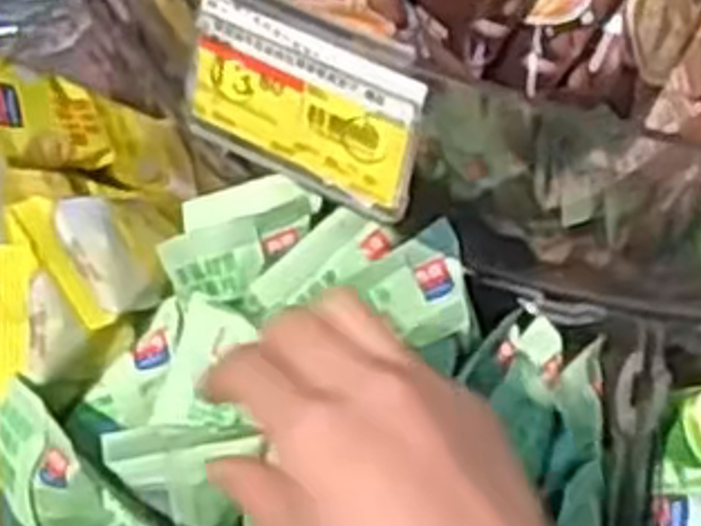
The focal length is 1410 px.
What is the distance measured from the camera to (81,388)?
0.554m

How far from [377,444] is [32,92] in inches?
12.44

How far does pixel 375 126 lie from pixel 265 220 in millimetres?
125

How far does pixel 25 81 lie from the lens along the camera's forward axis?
61.2 cm

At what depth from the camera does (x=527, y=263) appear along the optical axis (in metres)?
0.549

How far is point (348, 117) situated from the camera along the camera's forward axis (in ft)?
1.379

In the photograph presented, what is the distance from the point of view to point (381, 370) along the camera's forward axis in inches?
14.94

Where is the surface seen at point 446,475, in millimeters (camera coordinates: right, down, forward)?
(24, 54, 361)

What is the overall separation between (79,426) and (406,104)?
21.2cm

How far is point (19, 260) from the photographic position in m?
0.526

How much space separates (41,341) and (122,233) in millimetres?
53

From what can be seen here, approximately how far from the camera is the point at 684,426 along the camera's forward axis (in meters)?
0.556

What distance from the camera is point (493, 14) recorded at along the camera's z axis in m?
0.414

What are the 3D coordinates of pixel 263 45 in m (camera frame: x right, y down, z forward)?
(-0.026, -0.065, 0.421)

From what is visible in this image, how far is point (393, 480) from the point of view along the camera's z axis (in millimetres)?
357

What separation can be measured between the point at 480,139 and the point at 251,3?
0.441 feet

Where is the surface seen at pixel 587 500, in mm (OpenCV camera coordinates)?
(88, 88, 533)
